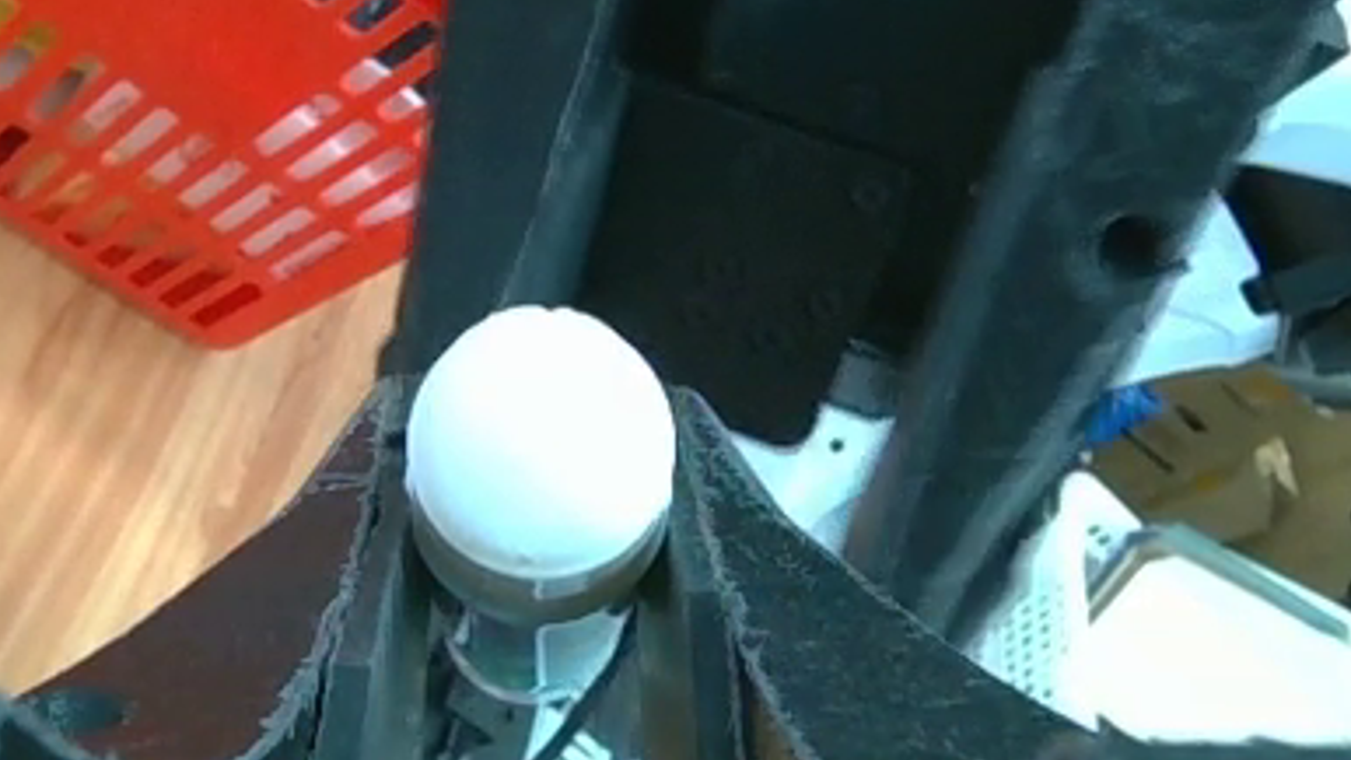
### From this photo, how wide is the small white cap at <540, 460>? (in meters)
0.018

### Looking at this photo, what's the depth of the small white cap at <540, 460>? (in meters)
0.095

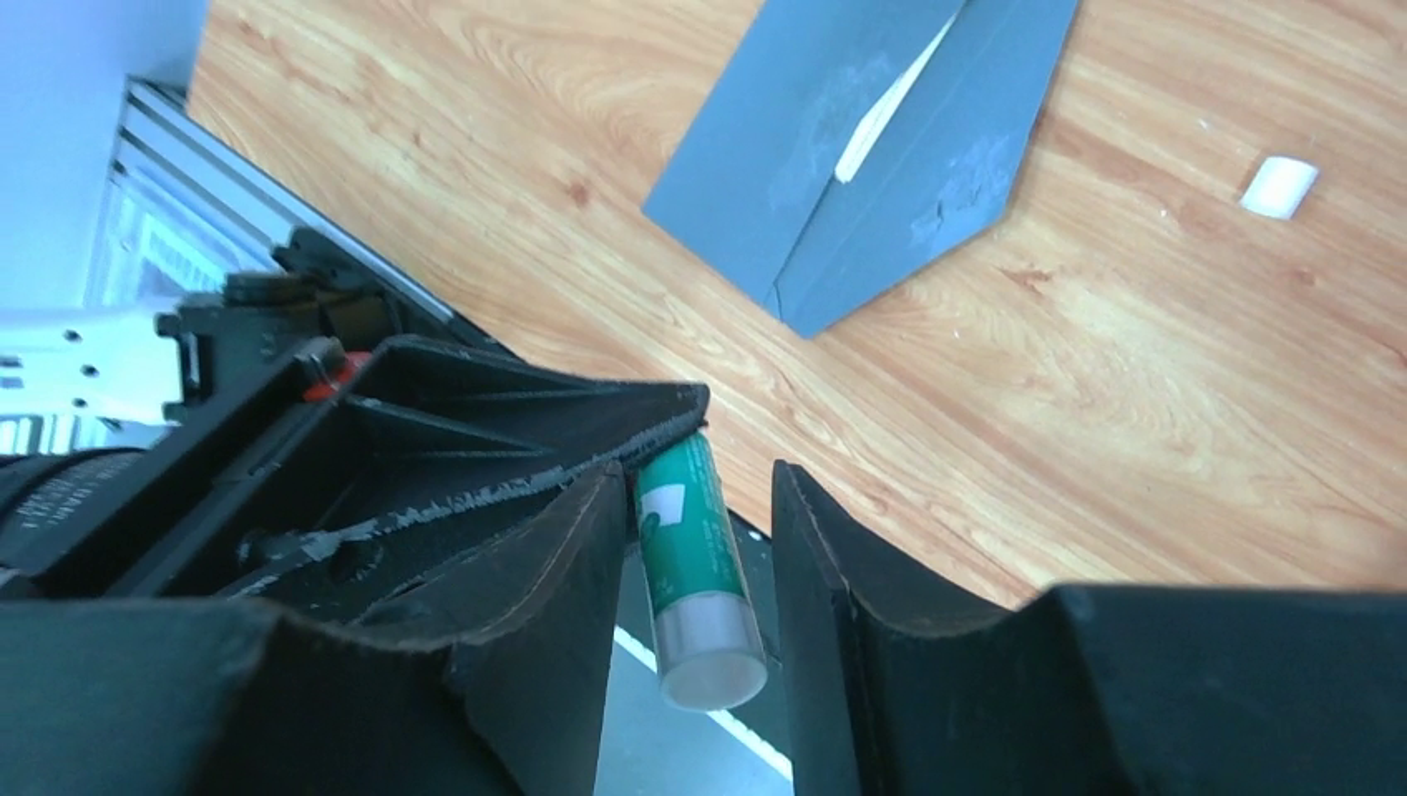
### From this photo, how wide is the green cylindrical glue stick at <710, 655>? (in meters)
0.017

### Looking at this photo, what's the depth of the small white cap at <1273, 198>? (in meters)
0.301

